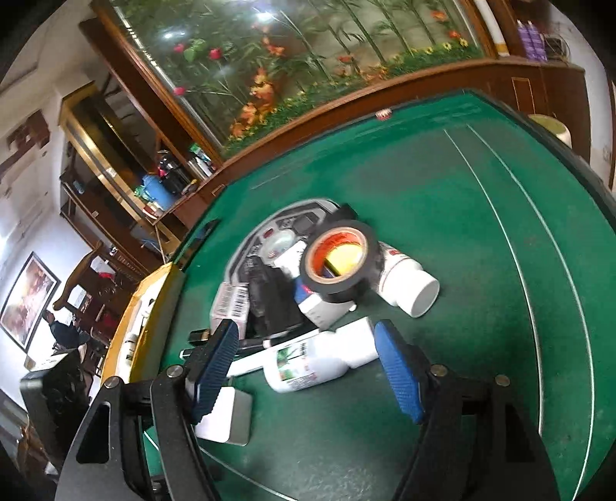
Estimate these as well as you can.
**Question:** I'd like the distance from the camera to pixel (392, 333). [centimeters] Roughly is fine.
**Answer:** 10

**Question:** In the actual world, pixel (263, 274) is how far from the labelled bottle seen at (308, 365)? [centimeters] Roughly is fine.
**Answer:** 7

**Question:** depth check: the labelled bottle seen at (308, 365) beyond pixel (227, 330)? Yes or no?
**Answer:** Yes.

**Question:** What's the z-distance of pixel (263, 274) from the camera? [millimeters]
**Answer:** 171

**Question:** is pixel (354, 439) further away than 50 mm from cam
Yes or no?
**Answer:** Yes.

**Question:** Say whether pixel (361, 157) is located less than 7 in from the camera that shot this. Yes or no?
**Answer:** No.

